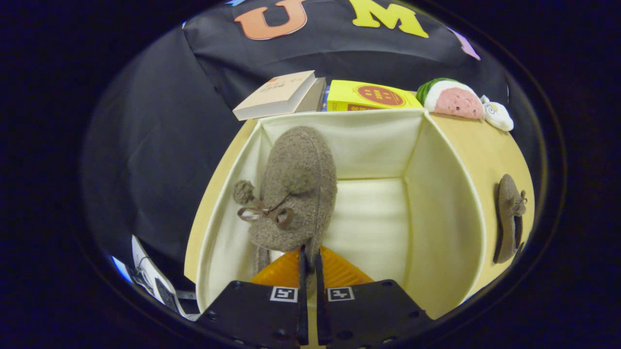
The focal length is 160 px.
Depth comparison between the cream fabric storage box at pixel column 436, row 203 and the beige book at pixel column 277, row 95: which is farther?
The beige book

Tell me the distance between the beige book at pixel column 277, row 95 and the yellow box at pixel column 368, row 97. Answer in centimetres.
22.3 centimetres

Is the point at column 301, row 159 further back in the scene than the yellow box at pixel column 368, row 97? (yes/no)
No

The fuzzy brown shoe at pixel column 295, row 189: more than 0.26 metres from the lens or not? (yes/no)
No

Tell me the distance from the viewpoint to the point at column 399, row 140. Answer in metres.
0.155 metres

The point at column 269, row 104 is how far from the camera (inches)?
11.4 inches

